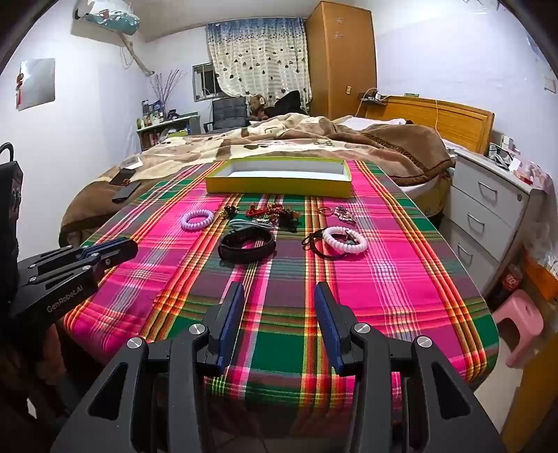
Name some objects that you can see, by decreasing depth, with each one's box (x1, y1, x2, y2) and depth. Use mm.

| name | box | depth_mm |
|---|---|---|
| brown blanket | [59, 114, 451, 246] | 783 |
| black smartphone | [109, 168, 136, 186] | 761 |
| black smartphone | [112, 181, 141, 204] | 636 |
| white beaded bracelet | [180, 209, 213, 231] | 299 |
| black cord bracelet | [301, 228, 348, 260] | 257 |
| white beaded bracelet | [322, 227, 368, 254] | 235 |
| black wristband | [218, 226, 276, 264] | 231 |

